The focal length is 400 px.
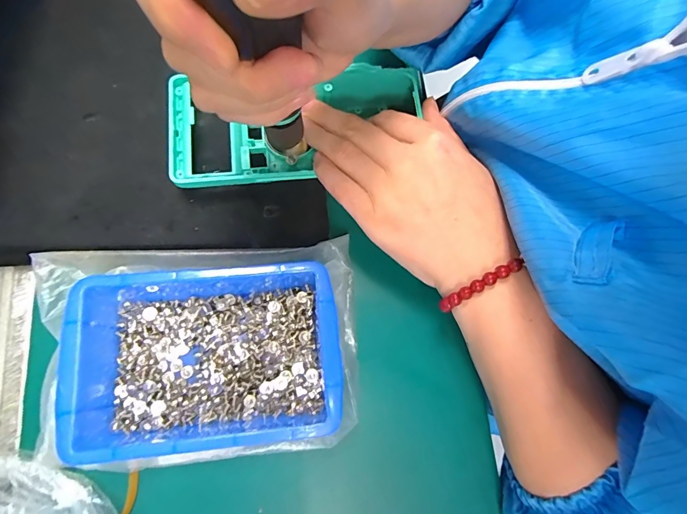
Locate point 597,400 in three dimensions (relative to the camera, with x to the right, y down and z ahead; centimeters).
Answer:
(14.3, 8.1, 22.5)

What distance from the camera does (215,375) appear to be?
256mm

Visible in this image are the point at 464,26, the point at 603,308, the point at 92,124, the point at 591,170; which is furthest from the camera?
the point at 92,124

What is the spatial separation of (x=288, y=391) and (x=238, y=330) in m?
0.054

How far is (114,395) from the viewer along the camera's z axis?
24.6cm

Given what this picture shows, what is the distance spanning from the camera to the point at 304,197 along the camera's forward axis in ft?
0.917

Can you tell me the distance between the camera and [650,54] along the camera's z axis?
181 millimetres

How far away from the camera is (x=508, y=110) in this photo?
225mm

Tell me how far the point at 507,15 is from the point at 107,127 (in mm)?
286

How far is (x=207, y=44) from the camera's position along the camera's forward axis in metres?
0.129

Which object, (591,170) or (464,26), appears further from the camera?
(464,26)

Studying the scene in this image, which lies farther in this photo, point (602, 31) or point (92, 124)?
point (92, 124)

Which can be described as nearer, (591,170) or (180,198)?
(591,170)

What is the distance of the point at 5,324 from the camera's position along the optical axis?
267 mm

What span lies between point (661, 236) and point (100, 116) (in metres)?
0.337

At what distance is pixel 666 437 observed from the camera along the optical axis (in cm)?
15.5

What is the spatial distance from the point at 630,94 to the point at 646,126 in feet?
0.061

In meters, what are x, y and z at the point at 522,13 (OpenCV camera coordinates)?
(0.117, -0.160, 0.262)

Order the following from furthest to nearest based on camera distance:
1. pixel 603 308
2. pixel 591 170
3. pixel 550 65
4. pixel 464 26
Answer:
pixel 464 26
pixel 550 65
pixel 591 170
pixel 603 308

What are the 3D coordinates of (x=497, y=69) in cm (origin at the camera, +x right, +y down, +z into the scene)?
(9.3, -11.3, 24.1)

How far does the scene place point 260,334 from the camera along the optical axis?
10.49 inches

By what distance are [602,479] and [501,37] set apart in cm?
27.2

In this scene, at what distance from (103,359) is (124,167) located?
12.8 centimetres
